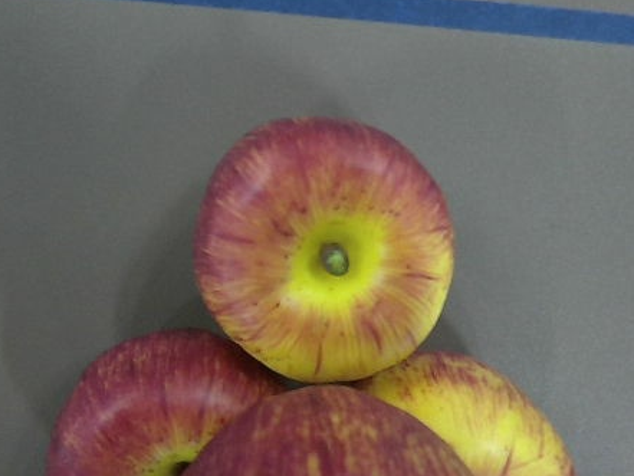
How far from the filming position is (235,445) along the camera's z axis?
0.138 metres

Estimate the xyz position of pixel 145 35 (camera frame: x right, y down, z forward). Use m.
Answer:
(-0.051, -0.060, 0.208)

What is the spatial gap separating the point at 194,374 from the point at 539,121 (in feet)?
0.418

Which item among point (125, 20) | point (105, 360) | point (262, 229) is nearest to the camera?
point (262, 229)

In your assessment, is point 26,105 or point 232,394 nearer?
point 232,394

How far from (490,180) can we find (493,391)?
2.76 inches

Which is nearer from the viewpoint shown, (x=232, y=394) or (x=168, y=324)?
(x=232, y=394)

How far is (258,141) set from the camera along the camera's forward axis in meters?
0.166

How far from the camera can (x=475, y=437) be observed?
166 mm

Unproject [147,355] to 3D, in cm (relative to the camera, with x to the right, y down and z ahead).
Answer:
(-4.3, 3.0, 18.1)

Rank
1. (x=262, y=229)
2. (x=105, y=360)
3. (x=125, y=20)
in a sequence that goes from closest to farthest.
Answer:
(x=262, y=229) < (x=105, y=360) < (x=125, y=20)

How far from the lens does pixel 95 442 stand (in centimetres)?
17.0

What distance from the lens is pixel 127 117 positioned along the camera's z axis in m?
0.210

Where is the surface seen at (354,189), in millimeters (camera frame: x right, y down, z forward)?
(9, -11, 160)

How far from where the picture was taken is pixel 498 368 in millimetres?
224

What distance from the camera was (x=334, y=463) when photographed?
12.8 centimetres

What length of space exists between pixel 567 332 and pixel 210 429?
0.390ft

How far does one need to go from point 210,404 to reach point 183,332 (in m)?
0.028

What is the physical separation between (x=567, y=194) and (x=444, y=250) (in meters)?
0.071

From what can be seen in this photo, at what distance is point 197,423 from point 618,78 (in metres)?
0.161

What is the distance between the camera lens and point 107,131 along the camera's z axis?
0.211 meters

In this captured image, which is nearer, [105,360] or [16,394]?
[105,360]

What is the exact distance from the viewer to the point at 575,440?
22.8 centimetres
